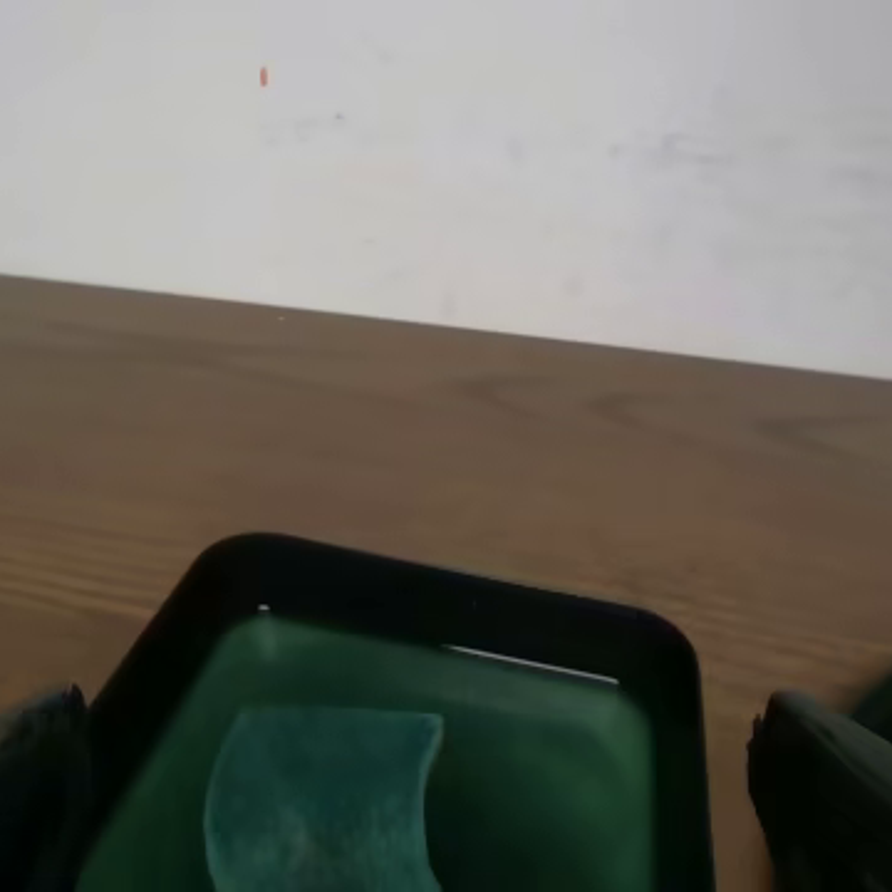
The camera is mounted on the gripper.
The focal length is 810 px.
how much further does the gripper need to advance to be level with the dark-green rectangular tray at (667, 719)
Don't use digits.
Fifteen centimetres.

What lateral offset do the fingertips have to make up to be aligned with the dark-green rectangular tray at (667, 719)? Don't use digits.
Nine centimetres right.

